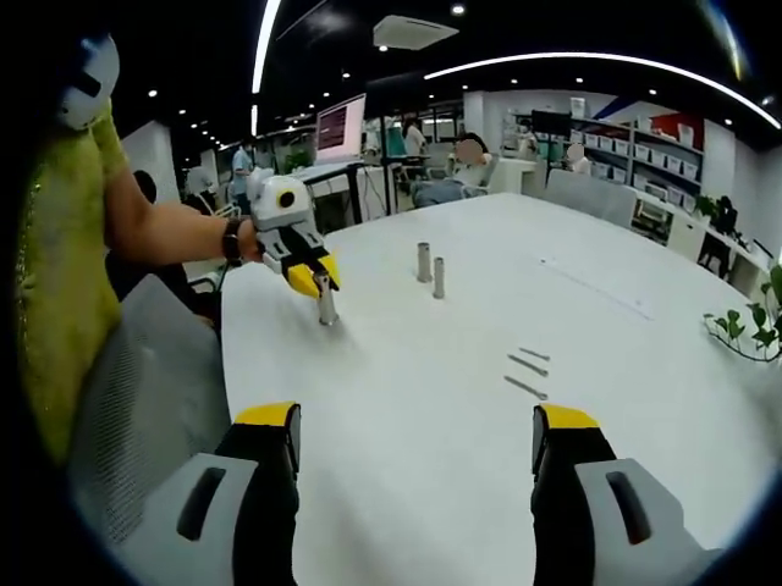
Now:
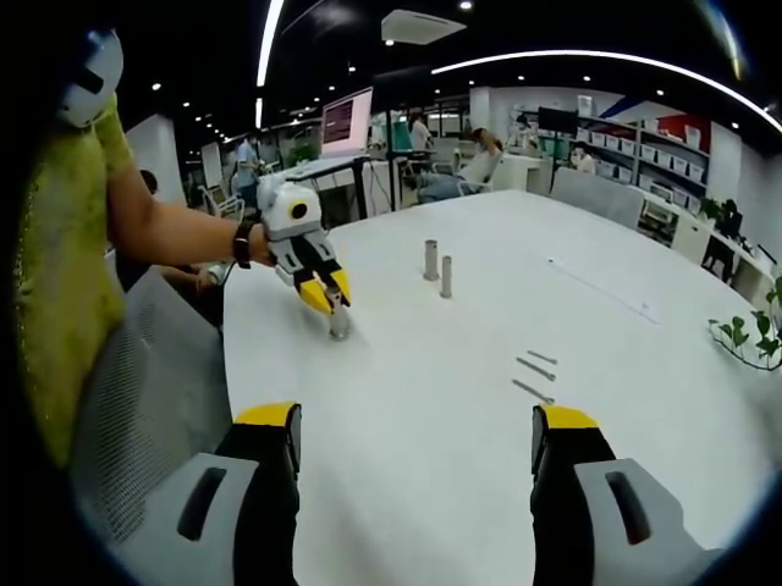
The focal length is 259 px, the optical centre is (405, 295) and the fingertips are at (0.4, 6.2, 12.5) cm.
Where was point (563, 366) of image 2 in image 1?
[557, 364]
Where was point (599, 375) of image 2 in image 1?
[592, 371]
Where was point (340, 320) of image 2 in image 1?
[328, 305]
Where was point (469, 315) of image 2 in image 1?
[462, 315]
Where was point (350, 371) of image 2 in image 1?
[345, 371]
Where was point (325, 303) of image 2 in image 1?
[313, 287]
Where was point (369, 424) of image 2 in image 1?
[365, 422]
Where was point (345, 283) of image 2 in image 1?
[333, 268]
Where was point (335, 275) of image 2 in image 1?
[323, 260]
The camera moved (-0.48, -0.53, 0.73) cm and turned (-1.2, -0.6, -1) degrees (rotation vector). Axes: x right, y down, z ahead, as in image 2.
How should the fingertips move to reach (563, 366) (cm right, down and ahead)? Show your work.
In image 1: (557, 364)
Lens distortion: too large to triangulate
Depth by eye ~ 25.4 cm
Right of the camera ~ 18.4 cm
Down from the camera ~ 8.3 cm
From the fingertips = (right, down, depth) - fingertips = (18.4, 8.3, 25.4) - (0.4, 6.2, 12.5) = (18.0, 2.1, 12.9) cm
Is that point where the fingertips would close? no
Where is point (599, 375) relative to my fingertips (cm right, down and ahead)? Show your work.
In image 1: (592, 371)
Lens distortion: too large to triangulate
Depth by eye ~ 23.3 cm
Right of the camera ~ 22.9 cm
Down from the camera ~ 9.5 cm
From the fingertips = (right, down, depth) - fingertips = (22.9, 9.5, 23.3) - (0.4, 6.2, 12.5) = (22.5, 3.3, 10.8) cm
Is that point where the fingertips would close? no
